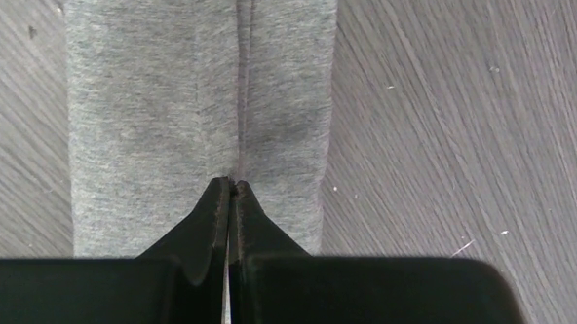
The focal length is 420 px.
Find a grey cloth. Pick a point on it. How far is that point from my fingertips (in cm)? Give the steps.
Where the fingertips would meet: pixel (227, 187), depth: about 14.9 cm
Grey cloth: pixel (202, 4), depth: about 15.3 cm
Forward = object depth - fingertip depth = 15.3 - 14.9 = 0.4 cm
Right of the fingertips: about -0.9 cm
Down from the fingertips: about -6.6 cm
Distance = sqrt(forward^2 + right^2 + down^2) = sqrt(0.4^2 + (-0.9)^2 + (-6.6)^2) = 6.7 cm
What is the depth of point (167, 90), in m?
0.164
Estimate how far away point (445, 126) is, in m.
0.189
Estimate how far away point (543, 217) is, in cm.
22.1
